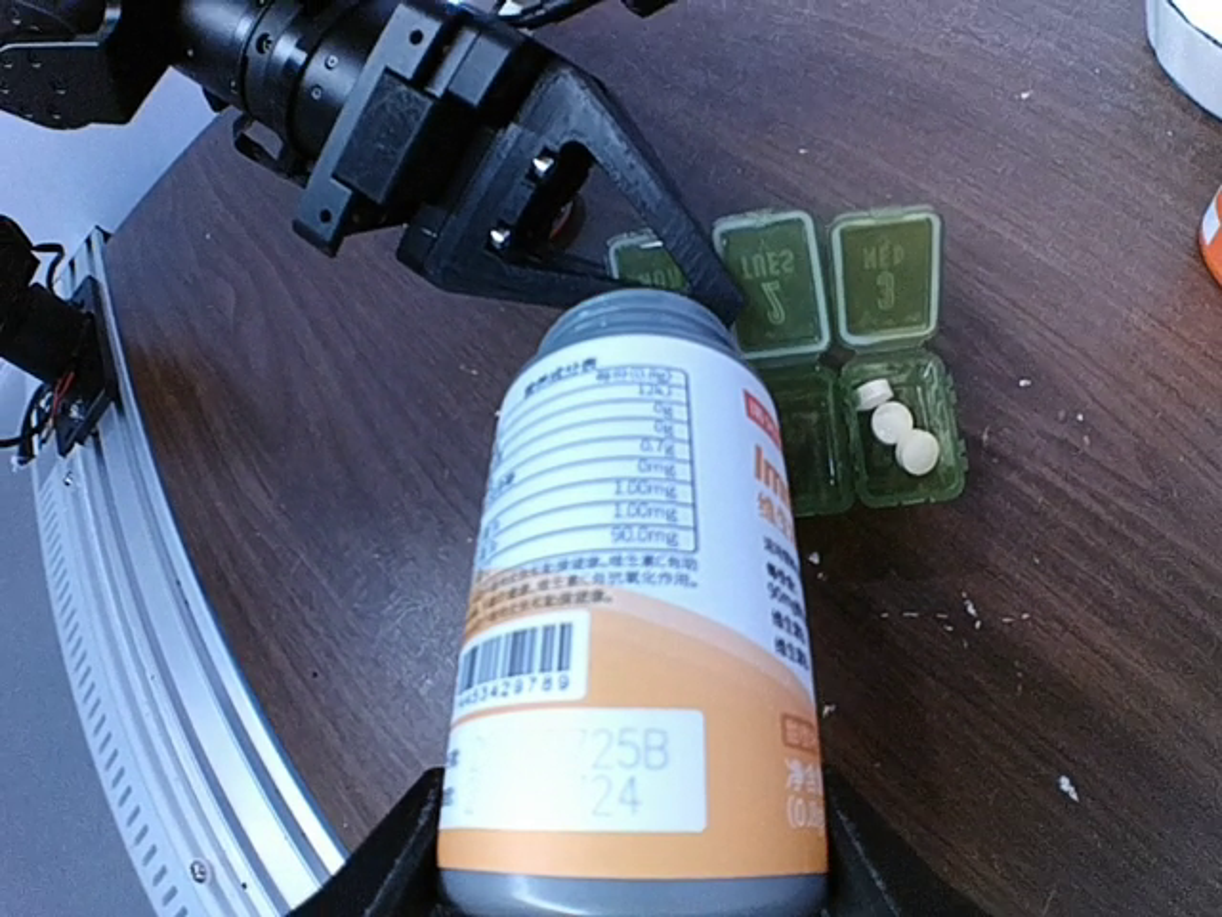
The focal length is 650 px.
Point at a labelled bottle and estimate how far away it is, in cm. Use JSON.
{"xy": [634, 772], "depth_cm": 6.1}
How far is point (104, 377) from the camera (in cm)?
33.6
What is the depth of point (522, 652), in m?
0.073
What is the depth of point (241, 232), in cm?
35.5
